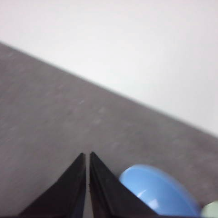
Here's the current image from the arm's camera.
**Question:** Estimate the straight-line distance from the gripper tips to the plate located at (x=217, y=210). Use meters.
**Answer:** 0.406

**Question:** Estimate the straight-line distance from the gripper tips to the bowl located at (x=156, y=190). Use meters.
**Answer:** 0.270

